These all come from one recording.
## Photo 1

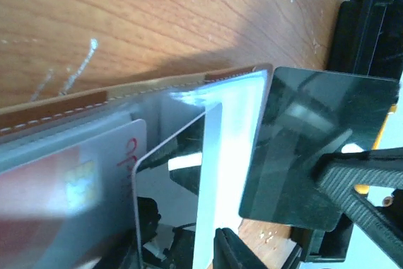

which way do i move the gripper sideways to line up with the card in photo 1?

left

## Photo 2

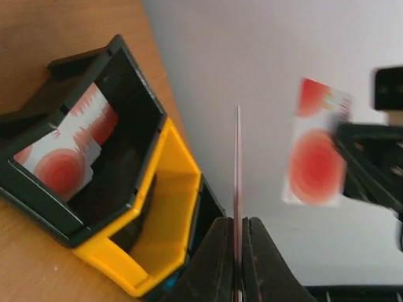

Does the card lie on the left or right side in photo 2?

right

